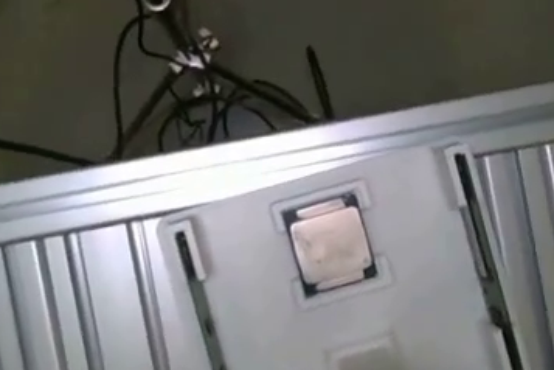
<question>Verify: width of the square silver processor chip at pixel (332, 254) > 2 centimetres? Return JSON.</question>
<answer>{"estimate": true}</answer>
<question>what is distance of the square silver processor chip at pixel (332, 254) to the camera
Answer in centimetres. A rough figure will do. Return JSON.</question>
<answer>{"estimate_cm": 36}</answer>
